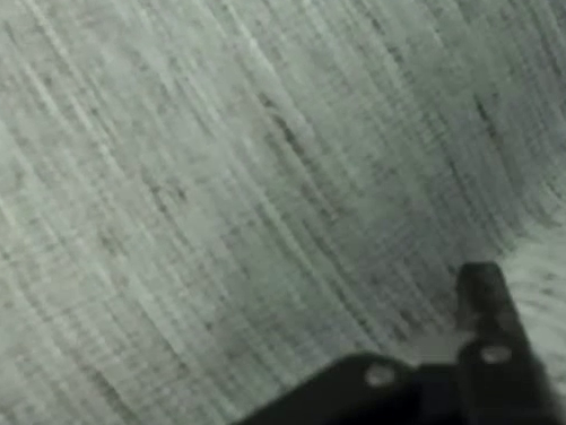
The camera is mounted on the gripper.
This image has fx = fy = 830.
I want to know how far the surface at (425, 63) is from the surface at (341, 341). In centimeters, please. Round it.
About 7 cm.
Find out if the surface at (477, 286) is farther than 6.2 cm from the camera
Yes.
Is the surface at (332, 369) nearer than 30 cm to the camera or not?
Yes.
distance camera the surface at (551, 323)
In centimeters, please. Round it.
About 14 cm.
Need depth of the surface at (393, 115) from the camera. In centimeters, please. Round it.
About 19 cm.
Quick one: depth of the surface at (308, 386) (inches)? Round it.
About 5 in.
